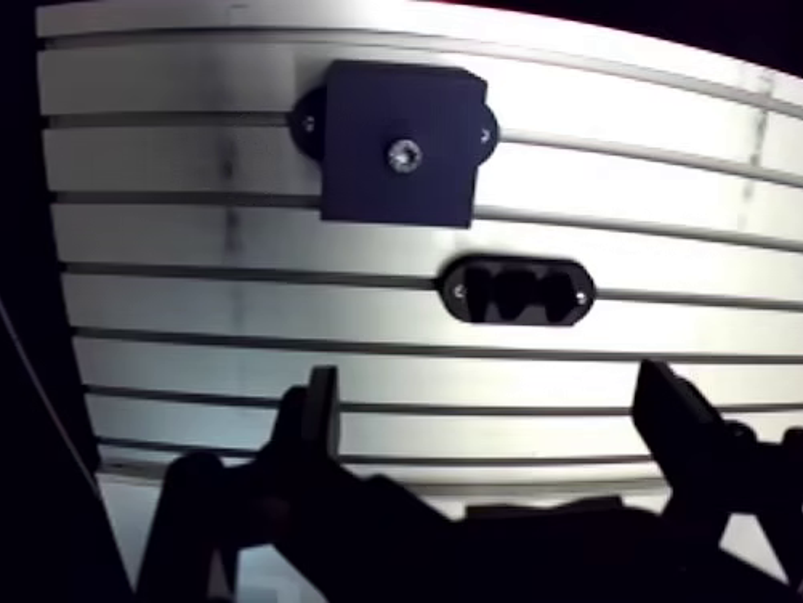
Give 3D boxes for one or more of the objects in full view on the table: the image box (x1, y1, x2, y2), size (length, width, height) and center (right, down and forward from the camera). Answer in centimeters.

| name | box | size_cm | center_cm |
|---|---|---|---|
| black oval socket | [436, 255, 596, 326] | [10.3, 3.8, 3.5] | [7.6, -0.6, 38.0] |

